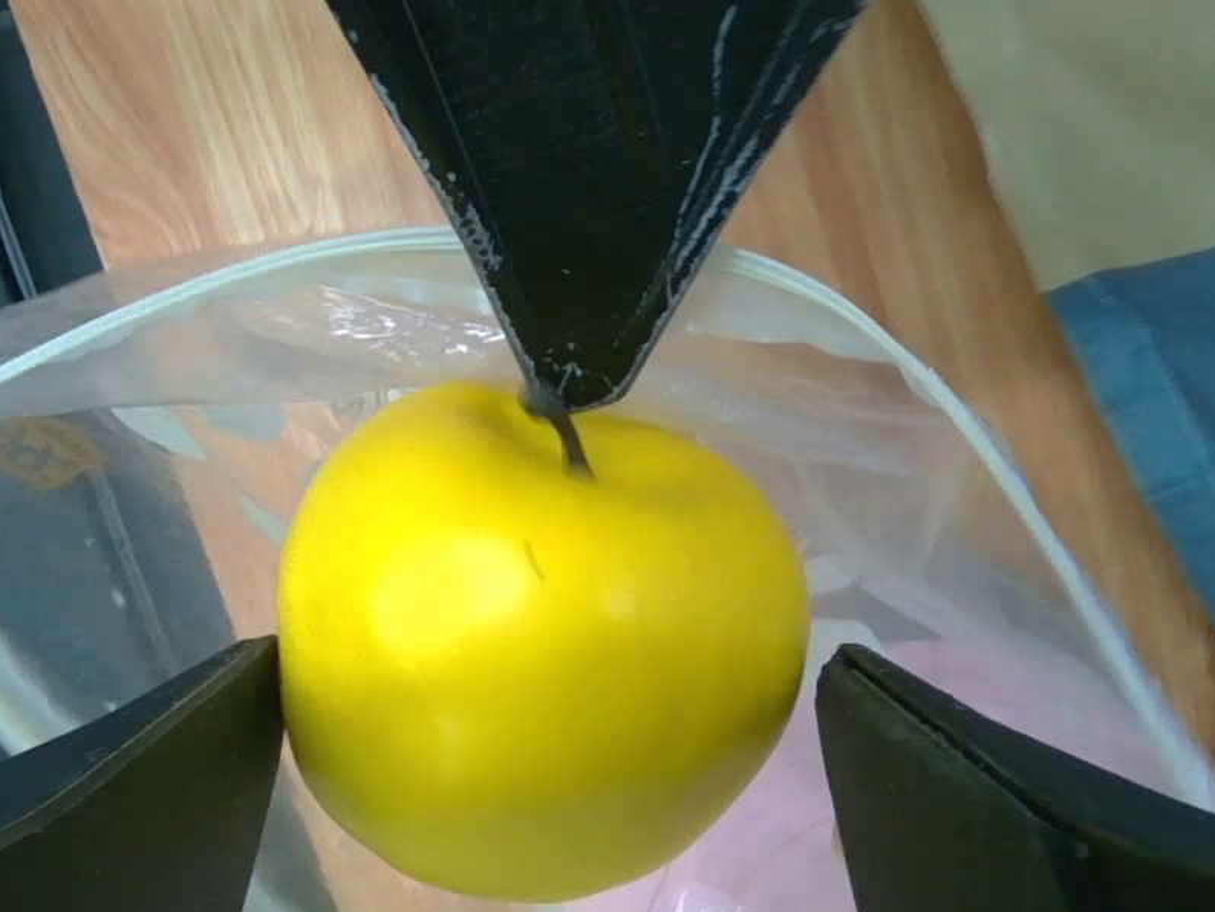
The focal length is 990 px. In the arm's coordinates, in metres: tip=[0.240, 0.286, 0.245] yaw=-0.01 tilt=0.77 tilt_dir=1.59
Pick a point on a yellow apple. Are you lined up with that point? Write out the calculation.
Yellow apple: pixel (543, 631)
Where the gripper would land if lowered vertically: (545, 660)
Error right in the image: about 0.001 m
Error up in the image: about 0.010 m
Image right, in the arm's axes = (cos(yaw), sin(yaw)) = (cos(-0.01), sin(-0.01)) = (1.000, -0.010)
Image up, in the arm's axes = (-sin(yaw), cos(yaw)) = (0.010, 1.000)
Move = error right * image right + error up * image up = 0.001 * (1.000, -0.010) + 0.010 * (0.010, 1.000) = (0.001, 0.010) m
Target = tip + move = (0.240, 0.286) + (0.001, 0.010) = (0.241, 0.296) m
Distance to move = sqrt(0.001^2 + 0.010^2) = 0.010 m
Lined up (within 0.02 m)? 0.010 < 0.02, so yes
